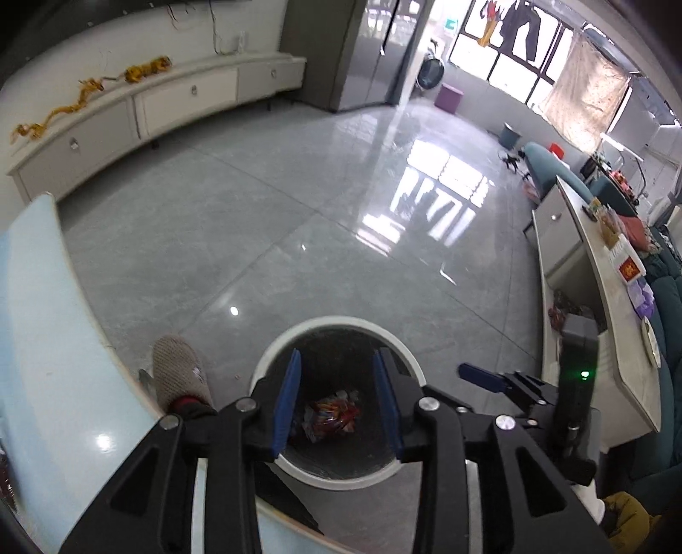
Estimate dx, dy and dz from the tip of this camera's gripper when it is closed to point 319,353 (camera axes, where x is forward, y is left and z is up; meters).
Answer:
(0.295, 0.031, -0.076)

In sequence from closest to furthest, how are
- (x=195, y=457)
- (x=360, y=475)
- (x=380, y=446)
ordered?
1. (x=195, y=457)
2. (x=360, y=475)
3. (x=380, y=446)

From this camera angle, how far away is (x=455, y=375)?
67.0 centimetres

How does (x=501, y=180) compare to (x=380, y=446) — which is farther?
(x=501, y=180)

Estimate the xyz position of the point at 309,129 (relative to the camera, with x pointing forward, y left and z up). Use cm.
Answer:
(131.0, 16.2, 90.8)

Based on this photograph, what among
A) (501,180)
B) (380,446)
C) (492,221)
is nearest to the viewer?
(380,446)

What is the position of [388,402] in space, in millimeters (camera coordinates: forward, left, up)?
(87, -18, -42)

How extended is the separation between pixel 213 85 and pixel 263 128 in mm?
399

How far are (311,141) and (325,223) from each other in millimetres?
657

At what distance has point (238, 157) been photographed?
3.373 ft

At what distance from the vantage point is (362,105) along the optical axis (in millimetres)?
1722

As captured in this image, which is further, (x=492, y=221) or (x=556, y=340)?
(x=492, y=221)

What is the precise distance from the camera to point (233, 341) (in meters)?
0.597

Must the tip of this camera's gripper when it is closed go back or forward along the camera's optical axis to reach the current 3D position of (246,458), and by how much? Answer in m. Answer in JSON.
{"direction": "back", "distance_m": 0.071}

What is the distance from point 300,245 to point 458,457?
79.0cm

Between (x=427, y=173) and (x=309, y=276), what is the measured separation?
101.7 cm

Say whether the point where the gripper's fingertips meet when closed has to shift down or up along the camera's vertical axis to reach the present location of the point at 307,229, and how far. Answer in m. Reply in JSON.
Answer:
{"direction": "up", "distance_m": 0.229}

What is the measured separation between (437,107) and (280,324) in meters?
3.469

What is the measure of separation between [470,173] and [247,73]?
5.102 feet

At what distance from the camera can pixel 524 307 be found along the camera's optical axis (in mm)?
896

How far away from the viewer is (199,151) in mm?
1009

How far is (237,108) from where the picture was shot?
135.9 centimetres

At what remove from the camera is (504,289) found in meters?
0.924

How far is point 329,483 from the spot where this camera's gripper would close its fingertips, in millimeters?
234

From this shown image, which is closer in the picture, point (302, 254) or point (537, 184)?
point (302, 254)

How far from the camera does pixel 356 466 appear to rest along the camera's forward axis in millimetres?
327

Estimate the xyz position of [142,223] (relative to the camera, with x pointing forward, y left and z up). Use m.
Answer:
(0.719, 0.695, 0.226)
